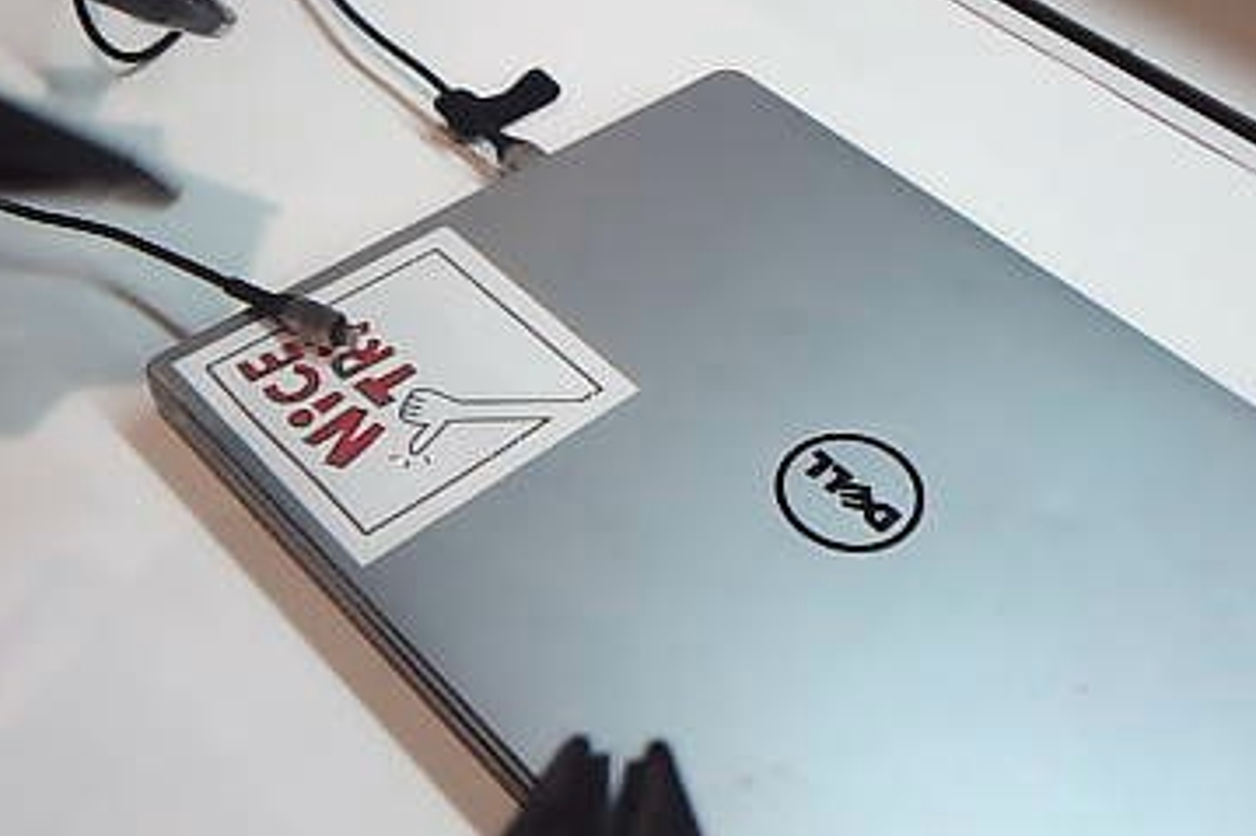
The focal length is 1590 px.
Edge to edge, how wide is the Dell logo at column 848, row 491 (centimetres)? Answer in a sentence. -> The Dell logo at column 848, row 491 is roughly 4.0 cm across.
